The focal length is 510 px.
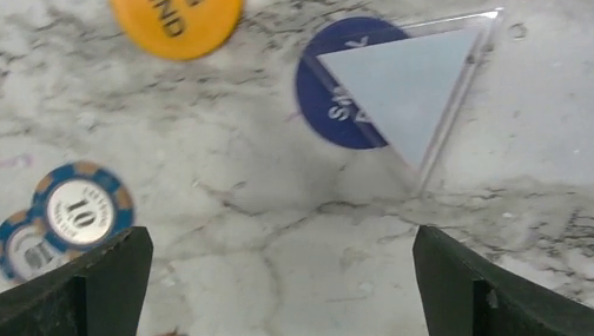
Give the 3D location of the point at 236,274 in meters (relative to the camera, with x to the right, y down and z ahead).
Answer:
(-0.025, 0.044, 0.213)

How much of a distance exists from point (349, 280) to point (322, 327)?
0.025m

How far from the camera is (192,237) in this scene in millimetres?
211

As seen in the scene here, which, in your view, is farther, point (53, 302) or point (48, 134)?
point (48, 134)

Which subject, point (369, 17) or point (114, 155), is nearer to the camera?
point (369, 17)

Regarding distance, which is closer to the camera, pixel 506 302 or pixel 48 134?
pixel 506 302

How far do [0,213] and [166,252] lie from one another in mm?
73

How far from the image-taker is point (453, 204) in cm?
19.8

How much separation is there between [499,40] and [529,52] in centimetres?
1.2

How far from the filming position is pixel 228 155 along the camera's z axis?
20.1 cm

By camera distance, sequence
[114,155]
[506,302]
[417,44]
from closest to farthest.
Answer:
[506,302]
[417,44]
[114,155]

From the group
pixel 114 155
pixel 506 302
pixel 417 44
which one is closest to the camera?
pixel 506 302

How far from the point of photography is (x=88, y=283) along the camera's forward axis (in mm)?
106

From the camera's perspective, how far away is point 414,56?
17.8 cm

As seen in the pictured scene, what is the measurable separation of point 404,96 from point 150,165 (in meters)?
0.102

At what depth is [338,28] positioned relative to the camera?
0.600ft

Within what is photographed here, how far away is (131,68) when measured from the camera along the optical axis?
0.195 meters

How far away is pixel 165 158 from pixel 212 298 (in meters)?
0.063

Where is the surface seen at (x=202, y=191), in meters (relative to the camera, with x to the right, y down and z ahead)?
(-0.038, 0.009, 0.205)

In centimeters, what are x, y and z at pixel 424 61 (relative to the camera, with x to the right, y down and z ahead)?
(4.4, -3.7, 17.7)

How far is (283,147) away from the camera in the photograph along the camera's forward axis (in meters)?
0.198

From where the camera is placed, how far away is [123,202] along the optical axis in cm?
20.8

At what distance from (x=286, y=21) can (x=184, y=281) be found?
11.4 centimetres
